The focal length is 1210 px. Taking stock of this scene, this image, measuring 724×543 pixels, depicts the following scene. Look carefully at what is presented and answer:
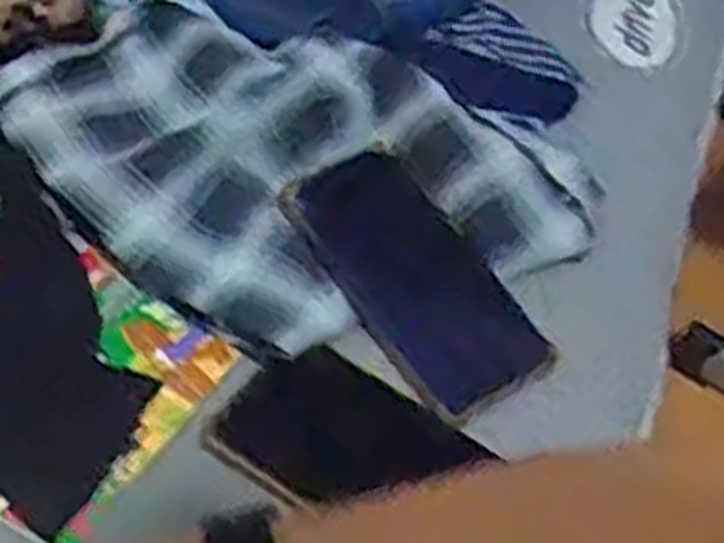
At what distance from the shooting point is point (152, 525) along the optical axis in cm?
51.8

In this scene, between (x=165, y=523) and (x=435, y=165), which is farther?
(x=435, y=165)

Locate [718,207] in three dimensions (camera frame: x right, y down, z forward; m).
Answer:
(0.359, -0.064, 1.254)

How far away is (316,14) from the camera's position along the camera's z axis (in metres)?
0.772

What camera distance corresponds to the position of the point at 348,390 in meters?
0.577

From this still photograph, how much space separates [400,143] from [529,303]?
0.358ft

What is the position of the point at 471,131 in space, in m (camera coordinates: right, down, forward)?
(0.059, -0.075, 0.664)

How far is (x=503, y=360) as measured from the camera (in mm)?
597

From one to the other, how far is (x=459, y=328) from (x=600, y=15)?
29.9 centimetres

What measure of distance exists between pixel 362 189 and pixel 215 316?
0.358ft

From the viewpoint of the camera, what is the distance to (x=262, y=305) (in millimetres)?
585

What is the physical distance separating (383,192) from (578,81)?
17.3 cm

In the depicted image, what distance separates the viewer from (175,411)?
1.841ft

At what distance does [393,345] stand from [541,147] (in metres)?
0.158

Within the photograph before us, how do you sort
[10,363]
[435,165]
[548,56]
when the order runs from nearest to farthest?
[10,363]
[435,165]
[548,56]

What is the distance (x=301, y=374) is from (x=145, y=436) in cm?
7.9

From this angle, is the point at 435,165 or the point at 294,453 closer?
the point at 294,453

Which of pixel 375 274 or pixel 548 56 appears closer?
pixel 375 274

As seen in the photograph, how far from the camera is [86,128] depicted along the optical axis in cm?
63.5

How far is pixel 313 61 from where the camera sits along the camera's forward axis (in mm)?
636

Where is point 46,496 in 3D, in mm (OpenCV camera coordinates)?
(-140, 100, 528)

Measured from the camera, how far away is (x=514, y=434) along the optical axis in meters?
0.586

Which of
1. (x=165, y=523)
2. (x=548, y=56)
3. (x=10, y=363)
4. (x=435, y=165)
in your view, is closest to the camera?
(x=165, y=523)
